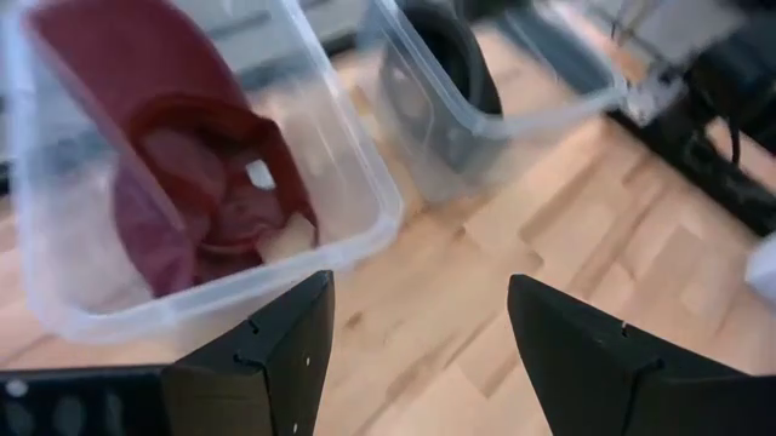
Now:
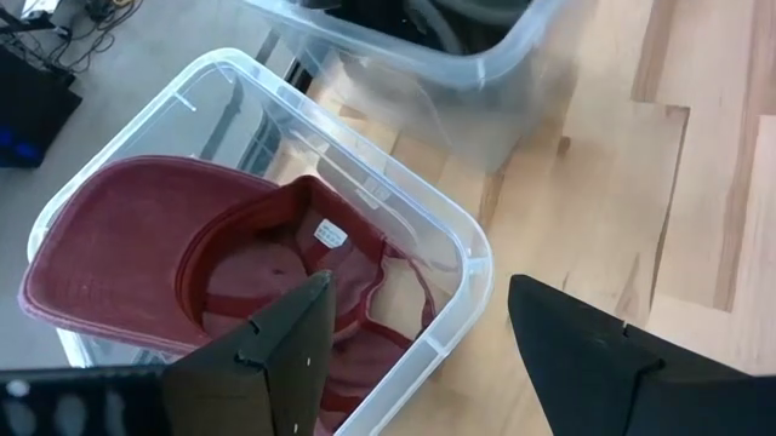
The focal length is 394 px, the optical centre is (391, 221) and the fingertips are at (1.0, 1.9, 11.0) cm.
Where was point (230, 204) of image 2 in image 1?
[209, 93]
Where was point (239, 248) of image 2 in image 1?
[181, 130]
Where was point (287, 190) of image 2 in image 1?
[253, 120]
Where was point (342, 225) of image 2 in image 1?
[274, 175]
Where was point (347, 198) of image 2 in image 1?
[297, 156]
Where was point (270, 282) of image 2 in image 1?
[196, 175]
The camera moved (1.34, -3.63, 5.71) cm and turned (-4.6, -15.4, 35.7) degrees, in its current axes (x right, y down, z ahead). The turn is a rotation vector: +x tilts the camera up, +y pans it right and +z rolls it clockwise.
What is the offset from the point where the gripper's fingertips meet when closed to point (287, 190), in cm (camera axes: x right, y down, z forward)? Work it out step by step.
In image 1: (253, 120)
Lens distortion: small
With the camera's turn undone = (253, 120) rotated by (4.6, 15.4, -35.7) degrees = (317, 160)
Shift in x = 317 - 287 = 30 px
Pixels from centre = 317 - 391 = -74 px
Depth = (focal length · move right - pixels from centre · move ahead) / shift = (394 · 1.34 - (-74) · 5.71) / 30 = (527.96 - (-422.54)) / 30 = 950.5 / 30 = 31.7 cm
Right of the camera = (x - centre x) · depth / focal length = (287 - 391) · 31.7 / 394 = -8.4 cm
Down from the camera = (y - centre y) · depth / focal length = (190 - 221) · 31.7 / 394 = -2.5 cm
From the fingertips = (right, down, depth) - fingertips = (-8.4, -2.5, 31.7) - (1.0, 1.9, 11.0) = (-9.4, -4.4, 20.7) cm
Between the fingers? no
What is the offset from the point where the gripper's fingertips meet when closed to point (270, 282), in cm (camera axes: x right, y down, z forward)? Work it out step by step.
In image 1: (196, 175)
Lens distortion: small
With the camera's turn undone = (196, 175) rotated by (4.6, 15.4, -35.7) degrees = (309, 232)
Shift in y = 232 - 282 = -50 px
Pixels from centre = 232 - 221 = 11 px
Depth = (focal length · move down - pixels from centre · move ahead) / shift = (394 · (-3.63) - 11 · 5.71) / (-50) = (-1430.22 - 62.81) / (-50) = -1493.03 / (-50) = 29.9 cm
Right of the camera = (x - centre x) · depth / focal length = (270 - 391) · 29.9 / 394 = -9.2 cm
Down from the camera = (y - centre y) · depth / focal length = (282 - 221) · 29.9 / 394 = 4.6 cm
From the fingertips = (right, down, depth) - fingertips = (-9.2, 4.6, 29.9) - (1.0, 1.9, 11.0) = (-10.2, 2.7, 18.9) cm
Between the fingers? no
